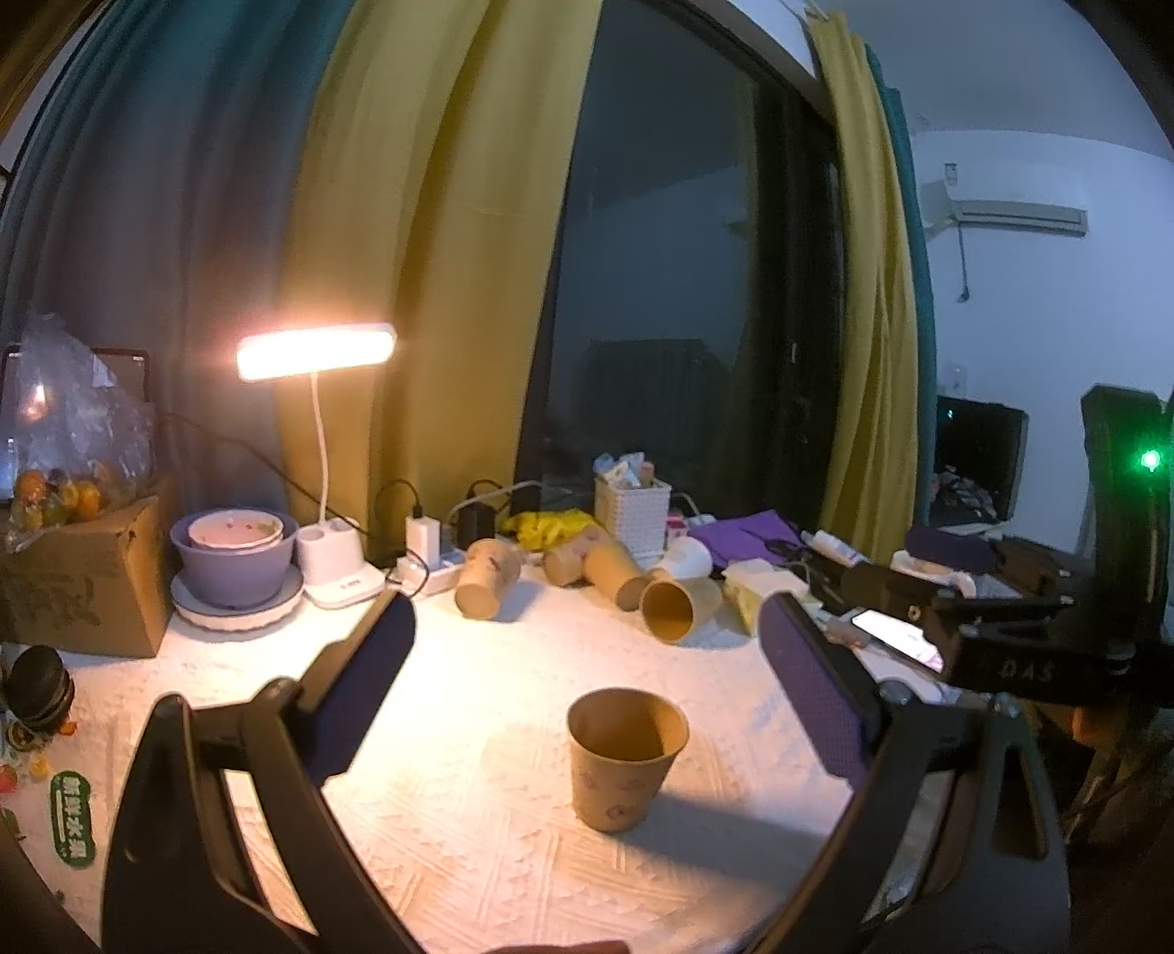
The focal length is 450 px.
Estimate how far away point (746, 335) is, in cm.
127.1
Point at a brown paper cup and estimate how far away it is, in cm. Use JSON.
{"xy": [674, 607], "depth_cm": 49.1}
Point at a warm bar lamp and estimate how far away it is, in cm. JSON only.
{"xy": [336, 571], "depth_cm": 48.7}
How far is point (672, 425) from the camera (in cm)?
105.8
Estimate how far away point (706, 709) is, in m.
0.355
